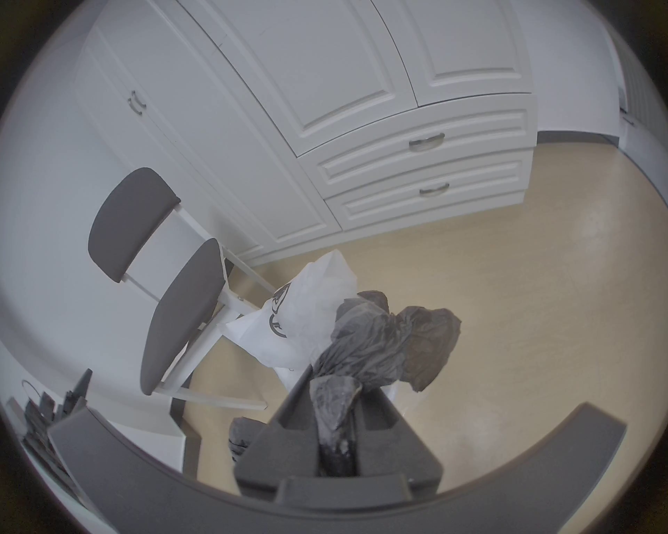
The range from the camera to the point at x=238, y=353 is seventy-seven centimetres.
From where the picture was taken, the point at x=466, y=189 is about fifty-three centimetres away.
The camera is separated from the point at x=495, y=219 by fifty-five centimetres.
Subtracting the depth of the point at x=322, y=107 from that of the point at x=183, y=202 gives thirty-one centimetres.
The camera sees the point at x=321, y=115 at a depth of forty-two centimetres.
